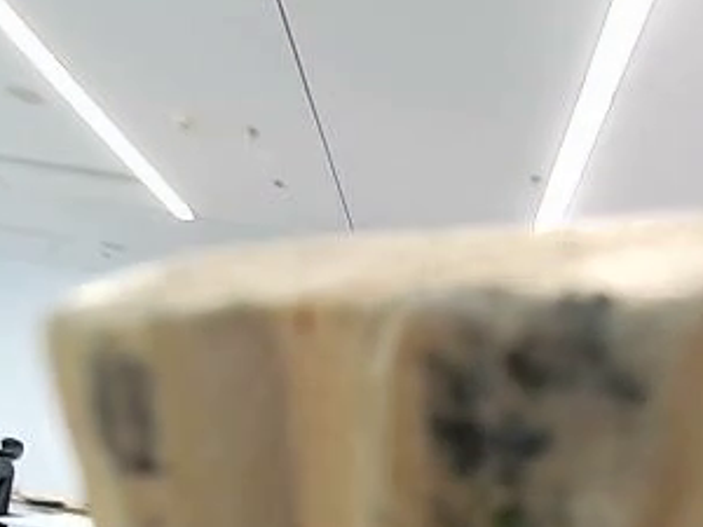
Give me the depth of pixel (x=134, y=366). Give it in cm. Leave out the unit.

5.0

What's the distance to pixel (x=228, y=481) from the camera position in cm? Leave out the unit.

5.0

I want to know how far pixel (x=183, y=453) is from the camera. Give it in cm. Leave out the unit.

5.0

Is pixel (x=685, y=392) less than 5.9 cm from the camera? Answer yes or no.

yes

